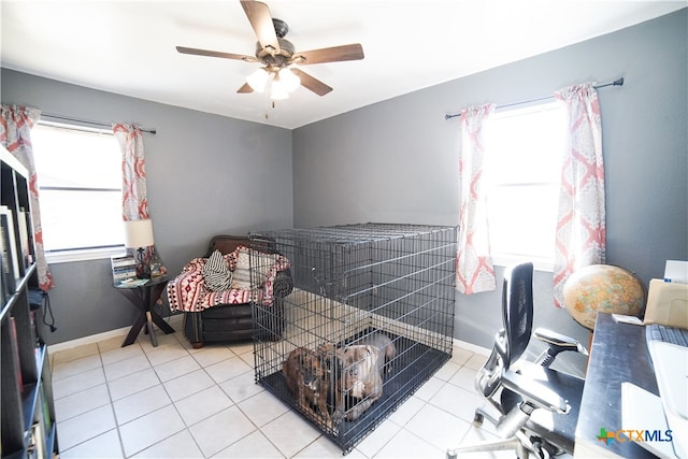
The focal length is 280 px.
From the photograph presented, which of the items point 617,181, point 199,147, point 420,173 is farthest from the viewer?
point 199,147

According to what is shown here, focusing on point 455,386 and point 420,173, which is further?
point 420,173

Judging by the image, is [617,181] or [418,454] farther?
[617,181]

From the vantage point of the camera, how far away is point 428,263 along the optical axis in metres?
2.83

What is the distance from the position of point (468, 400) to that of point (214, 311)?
2273 millimetres

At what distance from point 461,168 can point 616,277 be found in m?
1.29

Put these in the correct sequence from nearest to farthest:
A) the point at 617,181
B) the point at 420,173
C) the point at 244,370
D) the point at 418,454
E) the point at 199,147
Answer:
1. the point at 418,454
2. the point at 617,181
3. the point at 244,370
4. the point at 420,173
5. the point at 199,147

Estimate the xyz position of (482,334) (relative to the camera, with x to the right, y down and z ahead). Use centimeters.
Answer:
(126, 96, 257)

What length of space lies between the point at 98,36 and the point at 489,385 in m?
3.16

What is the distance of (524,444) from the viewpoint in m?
1.32

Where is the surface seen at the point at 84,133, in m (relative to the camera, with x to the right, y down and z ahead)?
(-2.53, -0.93, 2.75)

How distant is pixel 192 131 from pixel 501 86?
3261mm

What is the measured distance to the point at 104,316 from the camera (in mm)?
2902

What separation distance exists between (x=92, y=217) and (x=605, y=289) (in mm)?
4269

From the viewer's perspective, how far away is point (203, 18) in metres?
1.73

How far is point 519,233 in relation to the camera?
7.89 feet

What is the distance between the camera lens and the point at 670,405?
75 centimetres

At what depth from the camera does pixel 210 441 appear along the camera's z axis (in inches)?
65.6

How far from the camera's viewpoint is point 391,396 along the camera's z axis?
6.59ft

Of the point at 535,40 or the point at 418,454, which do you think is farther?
the point at 535,40

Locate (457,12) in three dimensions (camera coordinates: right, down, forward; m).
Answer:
(0.68, -1.29, 1.68)

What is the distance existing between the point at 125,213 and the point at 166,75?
1403mm

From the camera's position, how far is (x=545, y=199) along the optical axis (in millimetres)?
2270
